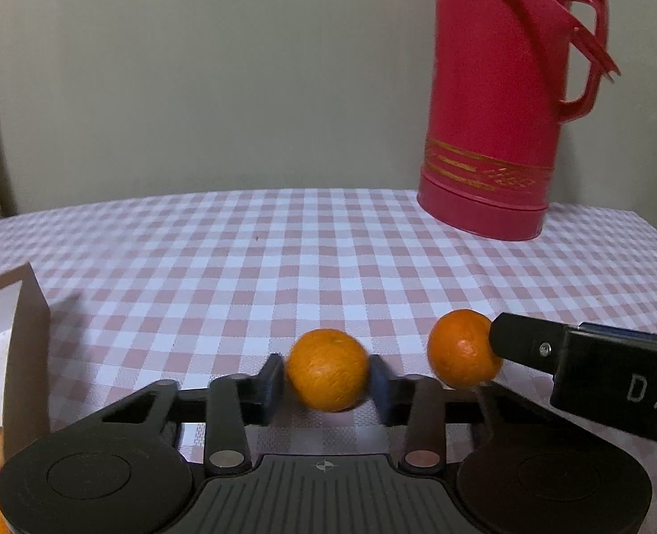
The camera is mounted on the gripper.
1. What depth would a depth sensor at the camera report for the point at 62,411? Report lengths in cm. Return JSON.
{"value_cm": 12.9}
2. the depth at the point at 442,42? Report lengths in cm. Return JSON.
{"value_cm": 25.6}
3. Where along the depth axis is the point at 243,217, counting from the camera? Report lengths in cm. Return JSON.
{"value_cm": 32.6}
4. Tell me the distance between the point at 277,372 and the point at 442,42. Report lengths in cm. Return JSON.
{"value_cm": 31.8}
5. What is the distance between the camera and the point at 277,372? Report lengths in cm. Return JSON.
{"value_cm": 12.8}
